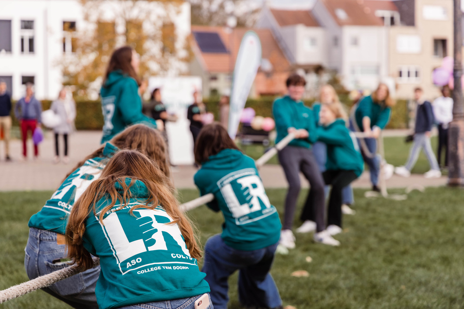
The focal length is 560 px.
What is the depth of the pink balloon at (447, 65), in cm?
1243.8
